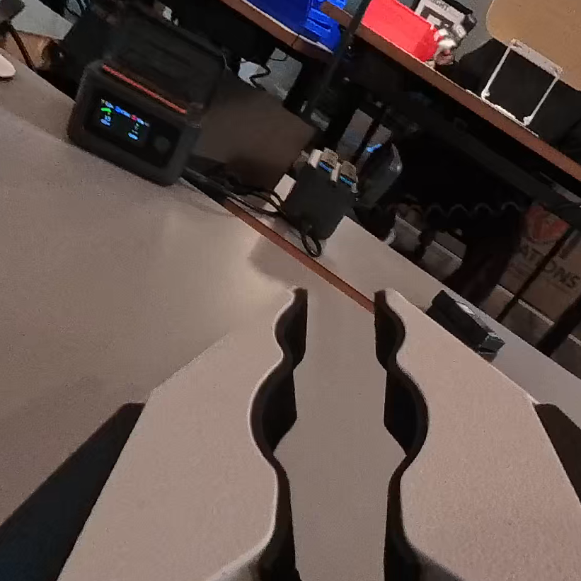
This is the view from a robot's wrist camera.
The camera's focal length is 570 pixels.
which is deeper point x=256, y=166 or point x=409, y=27 That would be point x=409, y=27.
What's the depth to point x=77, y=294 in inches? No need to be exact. It's about 10 inches away.
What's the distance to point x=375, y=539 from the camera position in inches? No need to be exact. Estimated at 9 inches.
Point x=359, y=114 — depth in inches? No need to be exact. Depth: 134 inches.
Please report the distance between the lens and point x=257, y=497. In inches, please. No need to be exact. Depth: 3 inches.
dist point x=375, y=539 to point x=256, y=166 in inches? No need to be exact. Around 15 inches, point to point.
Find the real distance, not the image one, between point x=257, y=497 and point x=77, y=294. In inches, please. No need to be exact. Approximately 8 inches.
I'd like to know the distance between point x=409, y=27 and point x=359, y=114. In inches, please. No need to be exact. I'd say 62 inches.
